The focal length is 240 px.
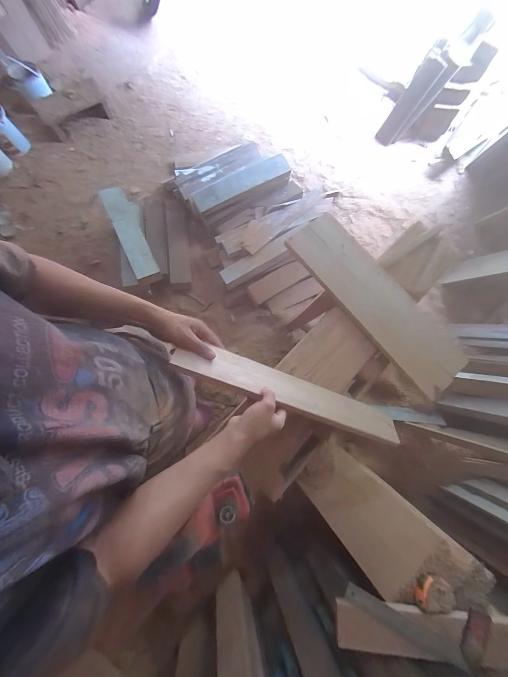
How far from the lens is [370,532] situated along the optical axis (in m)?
0.71

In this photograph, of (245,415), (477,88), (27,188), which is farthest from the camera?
(477,88)

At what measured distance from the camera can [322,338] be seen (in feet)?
2.07

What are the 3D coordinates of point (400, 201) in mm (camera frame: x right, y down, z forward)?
(959, -892, 1588)

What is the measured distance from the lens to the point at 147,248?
4.129 feet

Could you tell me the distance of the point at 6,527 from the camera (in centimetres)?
16.1

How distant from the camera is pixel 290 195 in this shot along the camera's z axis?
149.1cm

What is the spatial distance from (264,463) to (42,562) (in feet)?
1.51

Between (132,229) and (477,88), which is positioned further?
(477,88)

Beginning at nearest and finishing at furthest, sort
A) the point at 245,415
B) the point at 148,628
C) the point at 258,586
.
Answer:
1. the point at 245,415
2. the point at 258,586
3. the point at 148,628

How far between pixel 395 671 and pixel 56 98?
280.2 cm

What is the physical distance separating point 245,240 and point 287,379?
3.072 ft

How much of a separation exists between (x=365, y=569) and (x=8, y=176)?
2.49 m

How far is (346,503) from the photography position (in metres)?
0.80

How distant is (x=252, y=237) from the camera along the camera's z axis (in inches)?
49.30

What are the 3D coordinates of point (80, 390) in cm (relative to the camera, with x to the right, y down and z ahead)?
(-18.6, 5.6, 26.2)

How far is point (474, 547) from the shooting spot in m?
0.74

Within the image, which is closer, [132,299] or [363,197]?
[132,299]

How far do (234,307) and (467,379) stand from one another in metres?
1.07

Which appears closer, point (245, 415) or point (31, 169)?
point (245, 415)

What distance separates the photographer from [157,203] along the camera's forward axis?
4.749 feet

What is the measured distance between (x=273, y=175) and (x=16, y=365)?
1.41 m

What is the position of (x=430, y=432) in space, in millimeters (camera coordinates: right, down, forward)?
(648, 346, 892)
